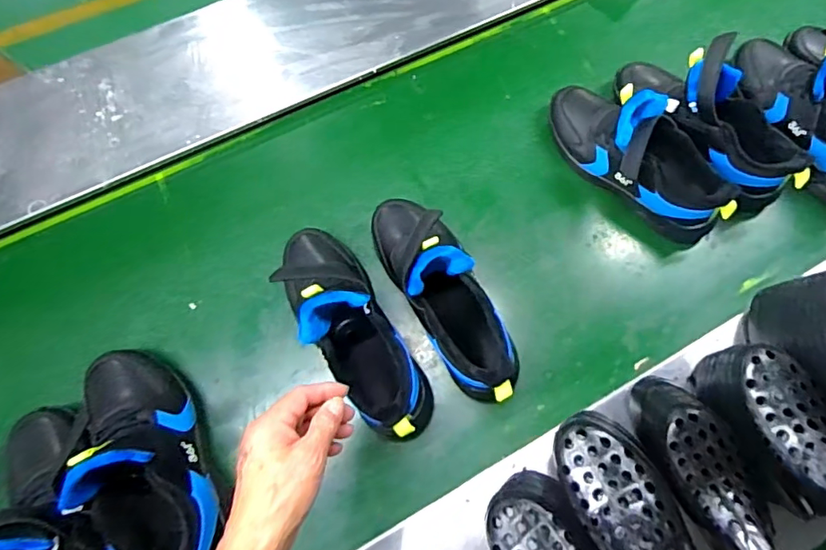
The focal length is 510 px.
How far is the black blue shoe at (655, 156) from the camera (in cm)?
69.5
